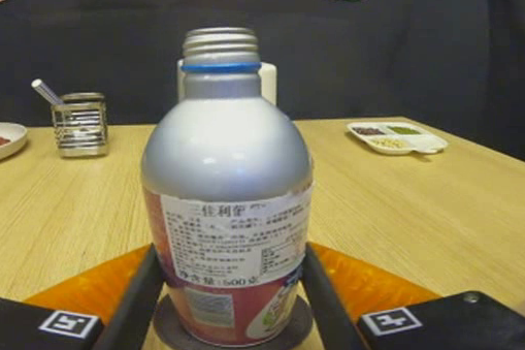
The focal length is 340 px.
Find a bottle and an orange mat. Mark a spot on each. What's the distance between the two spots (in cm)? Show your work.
Bottle: at (229, 202), depth ≈ 9.9 cm
Orange mat: at (378, 285), depth ≈ 9.6 cm
Gap across the image ≈ 6.3 cm
Depth gap = 9.9 − 9.6 = 0.3 cm
Straight-line distance = √(gap across the image² + depth gap²) = √(6.3² + 0.3²) = 6.3 cm
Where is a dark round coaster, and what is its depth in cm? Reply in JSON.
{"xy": [182, 339], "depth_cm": 13.7}
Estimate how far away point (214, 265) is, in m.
0.107
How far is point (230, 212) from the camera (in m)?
0.100
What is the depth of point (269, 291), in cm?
11.4
